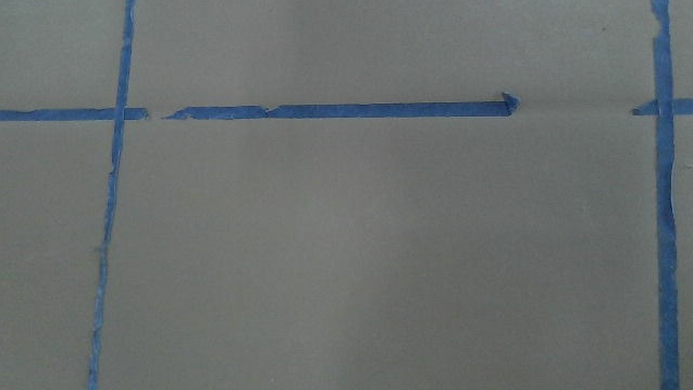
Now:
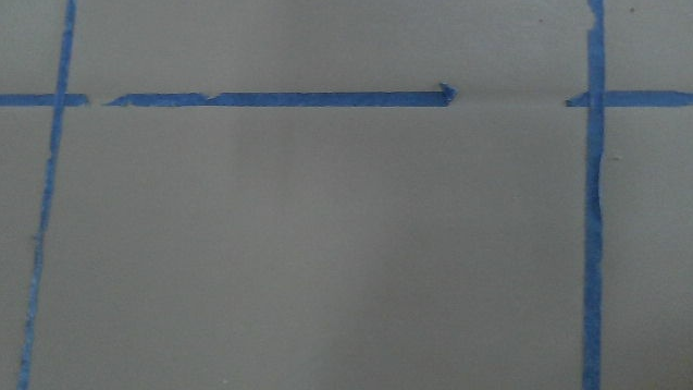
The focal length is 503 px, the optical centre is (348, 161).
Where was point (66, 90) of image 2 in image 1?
[126, 105]
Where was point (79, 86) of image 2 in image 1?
[139, 100]
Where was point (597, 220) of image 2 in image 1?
[668, 229]
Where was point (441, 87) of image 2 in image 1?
[503, 97]
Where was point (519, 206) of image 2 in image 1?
[587, 215]
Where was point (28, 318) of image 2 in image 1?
[94, 329]
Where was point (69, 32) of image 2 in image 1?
[127, 47]
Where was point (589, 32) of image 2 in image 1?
[654, 39]
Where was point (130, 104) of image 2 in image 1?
[189, 117]
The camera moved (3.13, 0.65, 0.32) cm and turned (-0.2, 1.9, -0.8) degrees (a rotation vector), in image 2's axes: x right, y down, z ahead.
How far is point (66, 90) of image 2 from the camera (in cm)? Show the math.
In image 1: (126, 105)
Lens distortion: small
With the camera's turn undone = (126, 105) rotated by (0.2, -1.9, 0.8) degrees = (107, 99)
Parallax in x = 107 − 66 = 41 px
Pixels from centre = 107 − 348 = -241 px
Depth = (focal length × move right − pixels from centre × move ahead) / parallax = (503 × 3.13 − (-241) × 0.32) / 41 = (1574.39 − (-77.12)) / 41 = 1651.51 / 41 = 40.3 cm
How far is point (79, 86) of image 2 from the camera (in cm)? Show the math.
In image 1: (139, 100)
Lens distortion: small
With the camera's turn undone = (139, 100) rotated by (0.2, -1.9, 0.8) degrees = (120, 94)
Parallax in x = 120 − 79 = 41 px
Pixels from centre = 120 − 348 = -228 px
Depth = (focal length × move right − pixels from centre × move ahead) / parallax = (503 × 3.13 − (-228) × 0.32) / 41 = (1574.39 − (-72.96)) / 41 = 1647.35 / 41 = 40.2 cm
